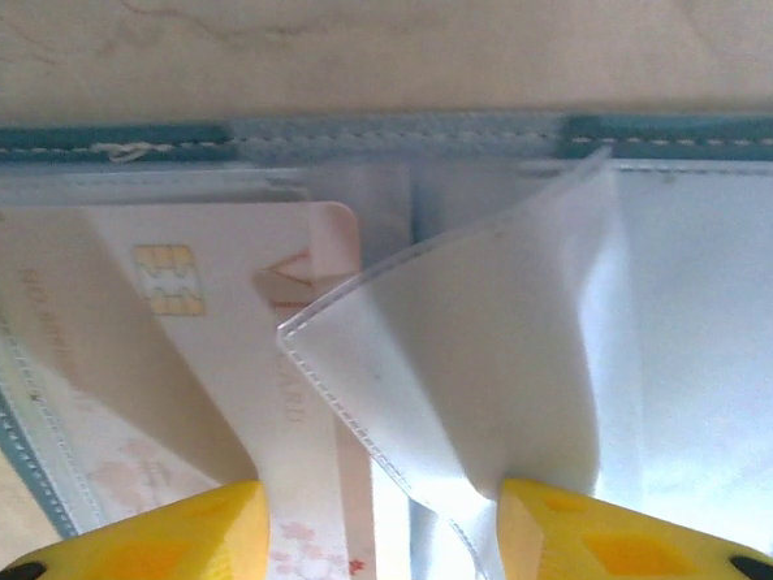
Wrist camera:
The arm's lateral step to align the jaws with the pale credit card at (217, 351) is 1 in left.
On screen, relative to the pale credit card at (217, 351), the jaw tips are lower.
